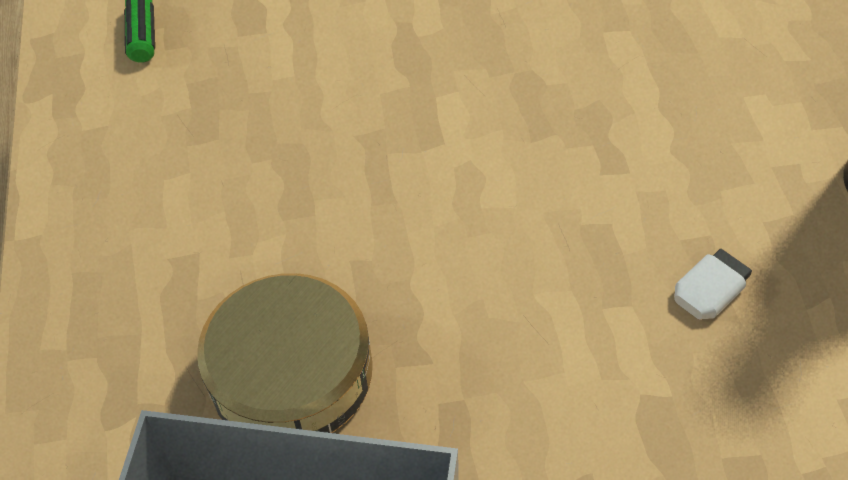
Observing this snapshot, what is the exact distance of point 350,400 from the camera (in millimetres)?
545

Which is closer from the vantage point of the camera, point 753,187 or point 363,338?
point 363,338

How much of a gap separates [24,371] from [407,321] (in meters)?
0.20

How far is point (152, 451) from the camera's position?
1.656ft

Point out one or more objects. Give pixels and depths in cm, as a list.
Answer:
- plug (711, 285): 58.7 cm

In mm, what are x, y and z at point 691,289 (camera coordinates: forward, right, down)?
(586, 141, 26)

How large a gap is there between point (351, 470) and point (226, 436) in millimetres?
59

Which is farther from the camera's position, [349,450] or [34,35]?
[34,35]

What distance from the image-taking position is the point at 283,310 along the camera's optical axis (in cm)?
55.9

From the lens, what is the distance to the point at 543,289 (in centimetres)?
60.2

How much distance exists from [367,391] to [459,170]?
15.5 cm

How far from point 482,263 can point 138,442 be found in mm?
216

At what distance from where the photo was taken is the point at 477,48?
711mm

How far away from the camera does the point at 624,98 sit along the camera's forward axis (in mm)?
682

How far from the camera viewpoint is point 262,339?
21.62 inches

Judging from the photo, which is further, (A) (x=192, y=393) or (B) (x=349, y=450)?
(A) (x=192, y=393)

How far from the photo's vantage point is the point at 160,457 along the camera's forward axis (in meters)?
0.52

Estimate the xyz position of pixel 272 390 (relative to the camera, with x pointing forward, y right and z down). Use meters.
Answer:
(0.532, -0.072, 0.072)
